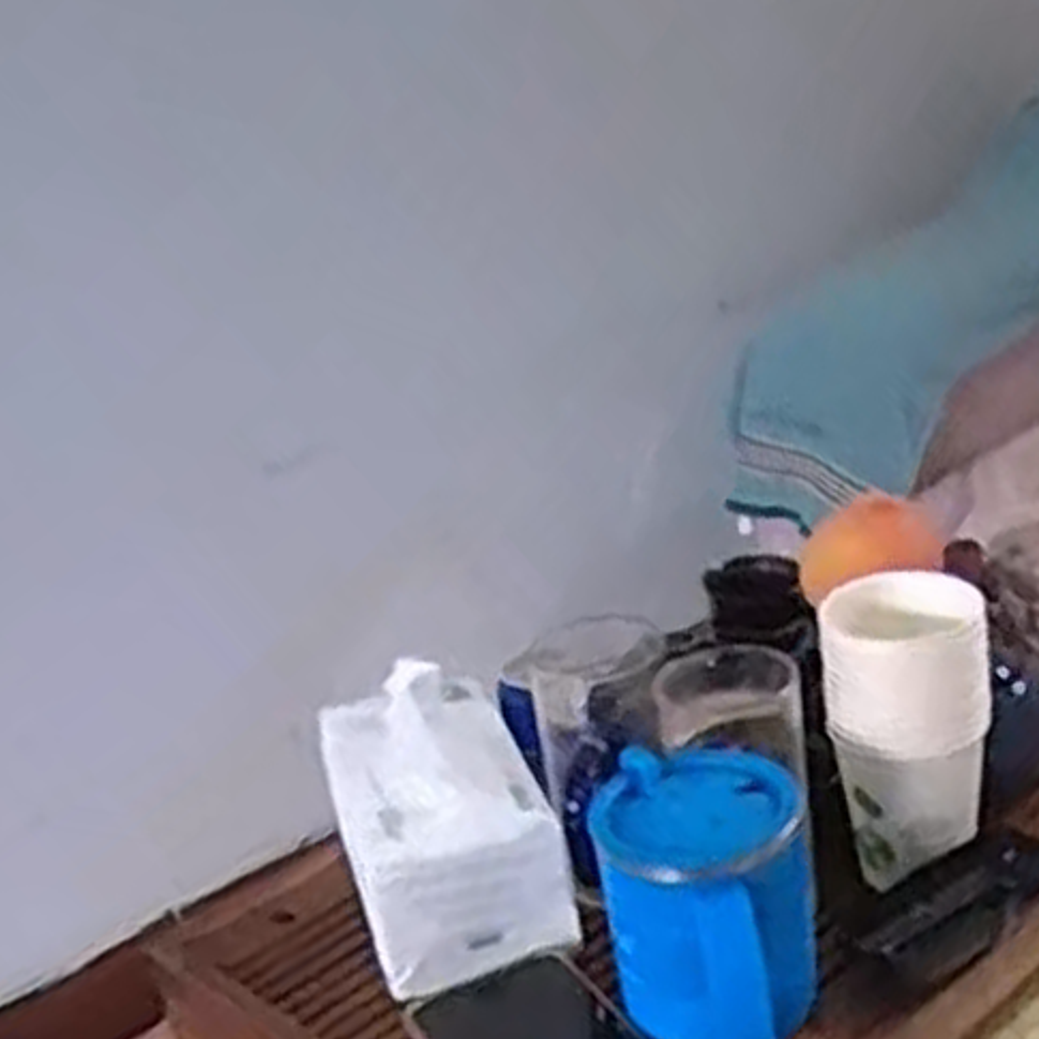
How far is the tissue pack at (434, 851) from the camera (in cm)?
71.7
